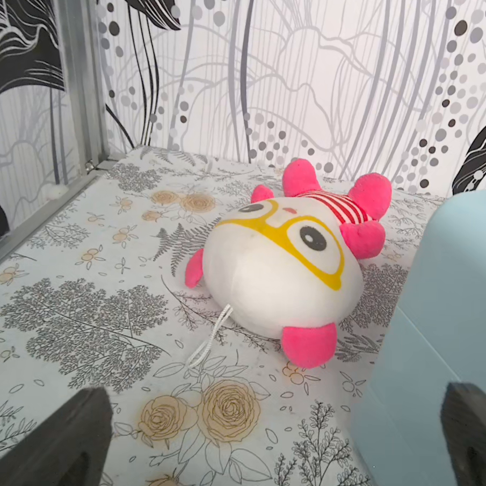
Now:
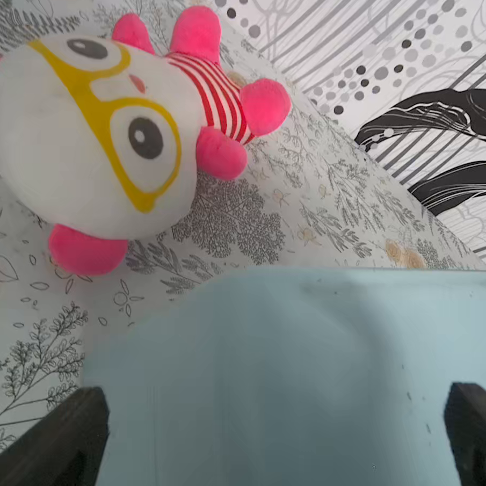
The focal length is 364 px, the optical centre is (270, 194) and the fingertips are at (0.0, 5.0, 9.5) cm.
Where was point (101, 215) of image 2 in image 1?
[311, 305]
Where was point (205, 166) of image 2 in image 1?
[356, 250]
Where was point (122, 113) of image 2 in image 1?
[292, 229]
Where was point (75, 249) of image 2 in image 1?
[304, 344]
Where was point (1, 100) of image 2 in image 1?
[221, 257]
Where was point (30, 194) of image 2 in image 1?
[262, 309]
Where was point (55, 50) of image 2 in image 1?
[237, 217]
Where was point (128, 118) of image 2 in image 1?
[296, 231]
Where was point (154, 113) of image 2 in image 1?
[309, 222]
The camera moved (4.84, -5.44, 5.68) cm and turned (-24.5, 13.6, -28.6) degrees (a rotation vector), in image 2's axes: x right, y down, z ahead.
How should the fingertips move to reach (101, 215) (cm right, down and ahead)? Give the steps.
Same point in image 1: (311, 305)
Lens distortion: small
Without the rotation = (311, 305) rotated by (24.5, -13.6, 28.6) degrees = (208, 136)
Parallax in x = 208 - 101 = 107 px
Pixels from centre = 208 - 270 = -62 px
Depth = (focal length × move right - pixels from centre × move ahead) / parallax = (364 × 4.84 - (-62) × 5.68) / 107 = (1761.76 - (-352.16)) / 107 = 2113.92 / 107 = 19.8 cm
Right of the camera = (x - centre x) × depth / focal length = (101 - 270) × 19.8 / 364 = -9.2 cm
Down from the camera = (y - centre y) × depth / focal length = (215 - 194) × 19.8 / 364 = 1.1 cm
Offset = (right, down, depth) - fingertips = (-9.2, 1.1, 19.8) - (0.0, 5.0, 9.5) = (-9.2, -3.9, 10.3) cm
Between the fingers? no
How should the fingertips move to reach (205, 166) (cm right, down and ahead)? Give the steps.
Same point in image 1: (356, 250)
Lens distortion: small
Without the rotation = (356, 250) rotated by (24.5, -13.6, 28.6) degrees = (273, 111)
Parallax in x = 273 - 205 = 68 px
Pixels from centre = 273 - 270 = 3 px
Depth = (focal length × move right - pixels from centre × move ahead) / parallax = (364 × 4.84 - 3 × 5.68) / 68 = (1761.76 - 17.04) / 68 = 1744.72 / 68 = 25.7 cm
Right of the camera = (x - centre x) × depth / focal length = (205 - 270) × 25.7 / 364 = -4.6 cm
Down from the camera = (y - centre y) × depth / focal length = (166 - 194) × 25.7 / 364 = -2.0 cm
Offset = (right, down, depth) - fingertips = (-4.6, -2.0, 25.7) - (0.0, 5.0, 9.5) = (-4.6, -7.0, 16.2) cm
Between the fingers? no
